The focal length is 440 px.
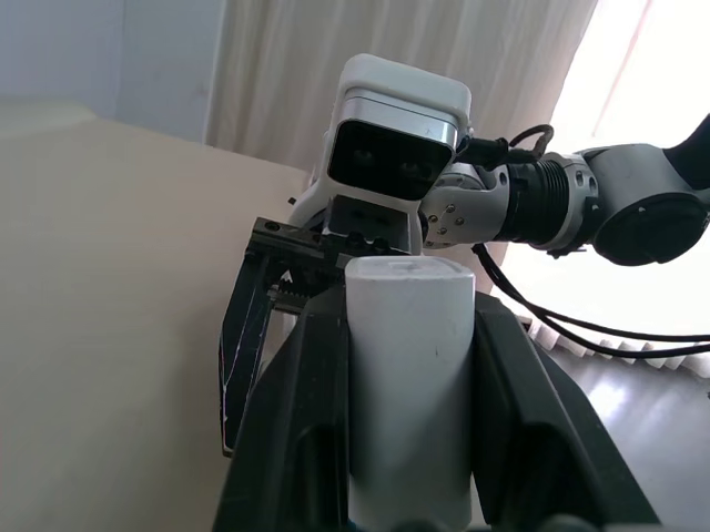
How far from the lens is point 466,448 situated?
0.072 m

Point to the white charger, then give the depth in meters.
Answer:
[404,365], 0.069 meters

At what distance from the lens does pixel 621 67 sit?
1.149 m

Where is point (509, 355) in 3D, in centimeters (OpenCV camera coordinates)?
(2.3, 1.3, 6.6)

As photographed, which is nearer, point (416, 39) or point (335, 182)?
point (335, 182)

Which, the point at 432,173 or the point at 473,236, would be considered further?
the point at 473,236

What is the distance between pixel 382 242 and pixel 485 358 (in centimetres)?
9.7

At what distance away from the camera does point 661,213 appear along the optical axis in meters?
0.235

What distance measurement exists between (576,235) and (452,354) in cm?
22.4

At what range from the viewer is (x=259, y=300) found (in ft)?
0.465

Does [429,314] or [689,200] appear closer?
[429,314]

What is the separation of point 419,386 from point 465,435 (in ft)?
0.039

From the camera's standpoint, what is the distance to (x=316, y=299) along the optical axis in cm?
8.3

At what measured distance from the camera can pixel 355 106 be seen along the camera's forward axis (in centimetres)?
14.0

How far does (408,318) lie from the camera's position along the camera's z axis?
0.070 metres

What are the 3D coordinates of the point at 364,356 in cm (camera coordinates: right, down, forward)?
(0.1, 1.4, 7.1)

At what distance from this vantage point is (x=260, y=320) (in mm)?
134
